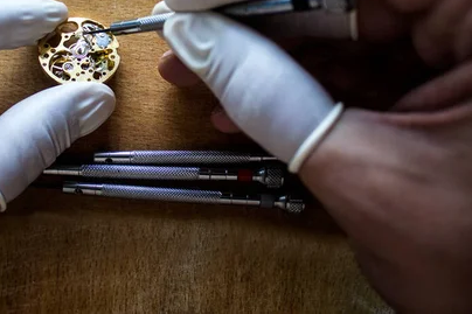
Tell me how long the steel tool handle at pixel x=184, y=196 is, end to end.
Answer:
That's around 8.8 cm.
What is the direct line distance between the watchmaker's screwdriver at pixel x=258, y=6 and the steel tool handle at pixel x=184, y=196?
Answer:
It comes to 8.1 cm.
